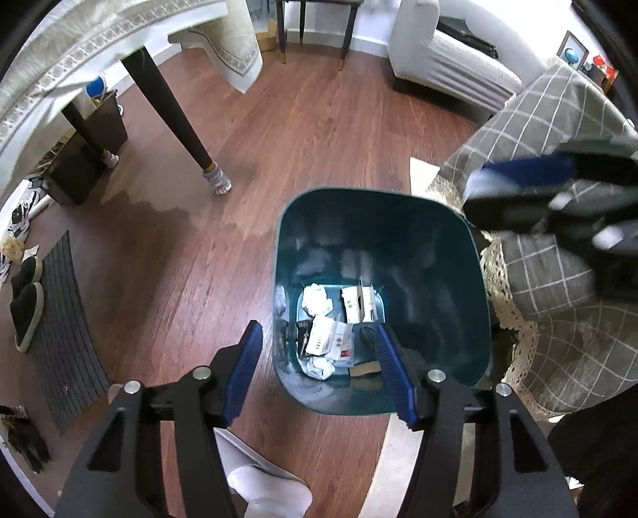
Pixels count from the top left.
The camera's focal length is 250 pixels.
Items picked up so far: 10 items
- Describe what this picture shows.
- A gripper reaches over an open bin holding a little rubbish in a room with a wood-look floor, a cloth-covered table, a pale armchair and some shoes.
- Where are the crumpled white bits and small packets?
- They are in the bottom of the dark teal bin.
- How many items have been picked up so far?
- 10 items
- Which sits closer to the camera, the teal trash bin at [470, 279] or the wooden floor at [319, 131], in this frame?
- Looks like the teal trash bin.
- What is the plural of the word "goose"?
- Geese
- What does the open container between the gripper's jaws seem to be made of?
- Smooth plastic
